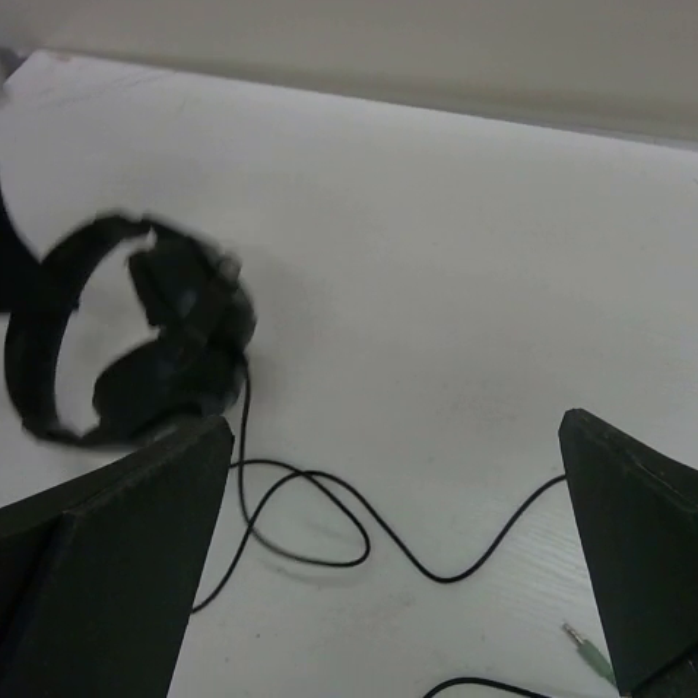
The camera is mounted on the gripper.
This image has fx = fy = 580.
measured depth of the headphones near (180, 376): 34.0 cm
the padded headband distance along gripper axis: 18.3 cm
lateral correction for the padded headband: left
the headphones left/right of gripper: left
